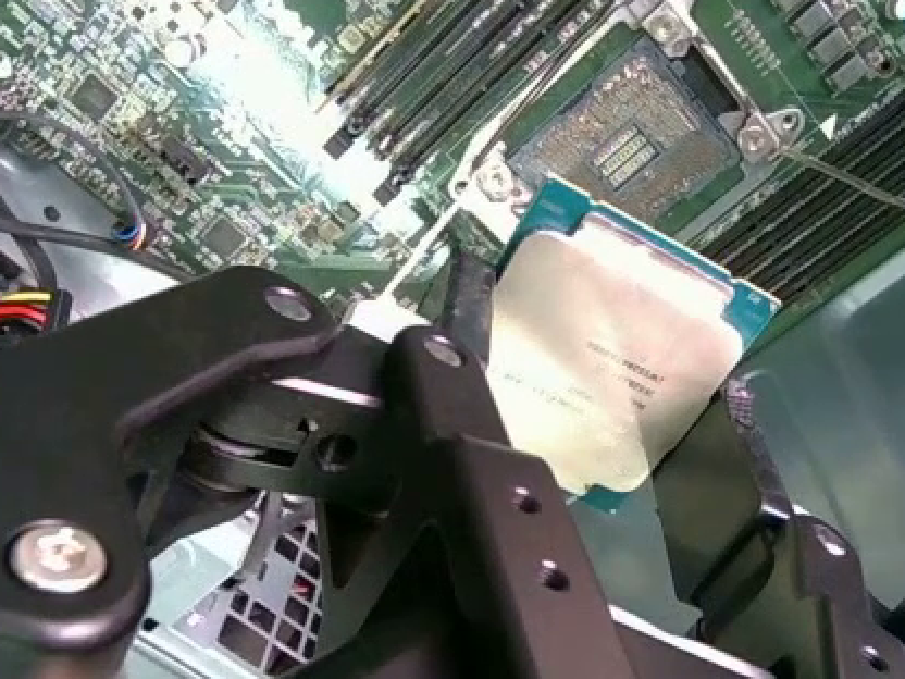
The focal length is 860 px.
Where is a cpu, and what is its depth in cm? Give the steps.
Pixel: (625, 336)
Edge pixels: (492, 293), (700, 411)
Size in the image = √((700 − 492)² + (411 − 293)²) = 239 px
Real size ≈ 4.2 cm
Distance from the camera = focal length × real size / size in the image = 860 × 4.2 / 239 = 15.1 cm
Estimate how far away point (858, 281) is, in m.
0.308
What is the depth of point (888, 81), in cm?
27.1
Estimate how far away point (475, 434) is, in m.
0.098
